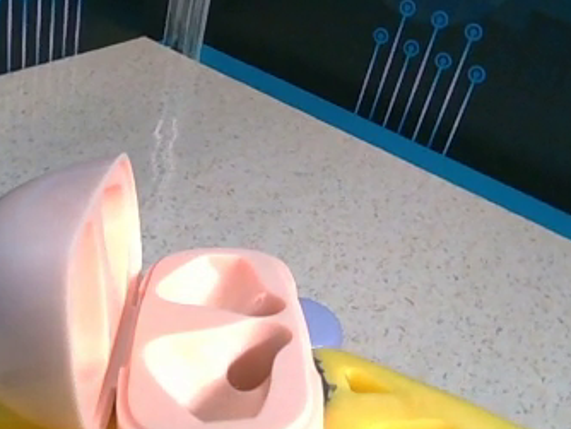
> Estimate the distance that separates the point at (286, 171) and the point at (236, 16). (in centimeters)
29.2cm
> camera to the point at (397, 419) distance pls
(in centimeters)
7.0cm
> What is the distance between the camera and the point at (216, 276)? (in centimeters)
8.7cm
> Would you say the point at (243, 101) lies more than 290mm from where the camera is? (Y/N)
Y
